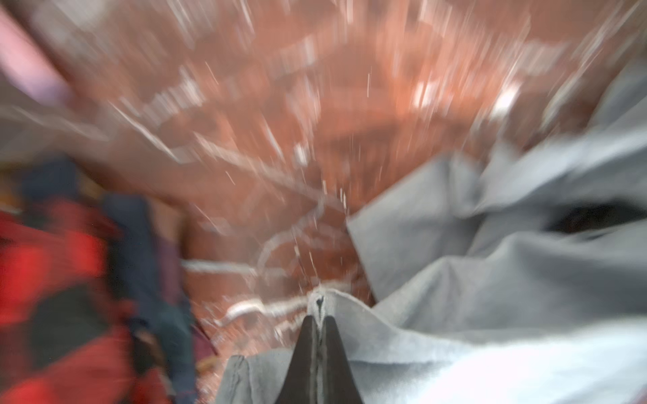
- Compared with pixel (67, 211), is pixel (250, 340) farther from the camera? Yes or no?
= Yes
- closer to camera: pixel (443, 55) or pixel (66, 244)?
= pixel (66, 244)
- Estimate the distance from the camera to pixel (147, 19). In mm, please. Leave out the unit.
= 199
- Depth of pixel (360, 90) from the viewer? In mm, please. Leave out the unit.
= 195
